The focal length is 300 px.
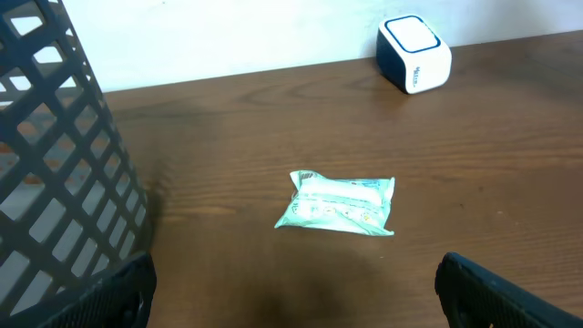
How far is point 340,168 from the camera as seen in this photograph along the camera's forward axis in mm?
386

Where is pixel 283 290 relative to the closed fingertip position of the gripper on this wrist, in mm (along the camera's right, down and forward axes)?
(-10, 85, 183)

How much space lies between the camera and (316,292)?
0.274 meters

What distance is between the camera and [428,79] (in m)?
0.472

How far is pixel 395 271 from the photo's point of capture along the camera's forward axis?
0.926 ft

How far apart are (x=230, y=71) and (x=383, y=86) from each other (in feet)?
0.966

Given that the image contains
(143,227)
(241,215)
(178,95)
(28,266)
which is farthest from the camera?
(178,95)

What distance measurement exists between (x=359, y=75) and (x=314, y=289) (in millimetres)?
407

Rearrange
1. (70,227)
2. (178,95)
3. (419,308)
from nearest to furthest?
(70,227) → (419,308) → (178,95)

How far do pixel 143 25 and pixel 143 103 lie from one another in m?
0.133

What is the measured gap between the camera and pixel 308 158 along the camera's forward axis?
1.324ft

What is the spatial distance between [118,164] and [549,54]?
2.409ft

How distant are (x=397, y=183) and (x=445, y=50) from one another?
0.817 feet

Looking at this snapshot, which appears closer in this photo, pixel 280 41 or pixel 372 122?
pixel 372 122

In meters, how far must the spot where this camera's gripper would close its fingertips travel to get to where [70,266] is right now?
0.181

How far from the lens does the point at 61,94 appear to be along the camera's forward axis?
198 millimetres

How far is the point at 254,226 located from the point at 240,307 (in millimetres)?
88

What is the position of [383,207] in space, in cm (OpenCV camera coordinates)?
(9.8, 4.7, 32.6)

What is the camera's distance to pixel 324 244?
1.013 ft

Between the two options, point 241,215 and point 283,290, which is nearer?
point 283,290

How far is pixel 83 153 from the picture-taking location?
0.208 metres

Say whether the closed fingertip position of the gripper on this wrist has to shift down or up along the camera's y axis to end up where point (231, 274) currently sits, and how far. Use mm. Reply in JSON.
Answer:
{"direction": "down", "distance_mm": 76}

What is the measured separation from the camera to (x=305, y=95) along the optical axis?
1.694 feet

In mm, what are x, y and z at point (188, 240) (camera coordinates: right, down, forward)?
(-118, 85, 325)

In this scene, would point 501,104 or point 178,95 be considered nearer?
point 501,104

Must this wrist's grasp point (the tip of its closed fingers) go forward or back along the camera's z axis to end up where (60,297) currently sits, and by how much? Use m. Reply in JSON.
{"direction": "back", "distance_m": 0.030}

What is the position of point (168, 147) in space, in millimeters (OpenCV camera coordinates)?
(-191, -26, 445)
